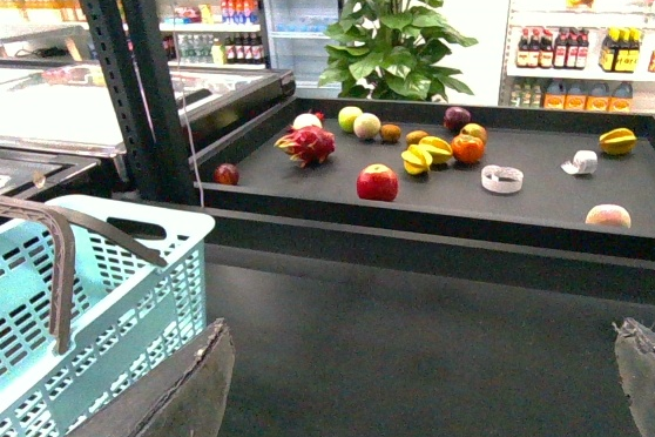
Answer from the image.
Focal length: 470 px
- need width of the dragon fruit seen at (309, 143)
- 4.6 inches
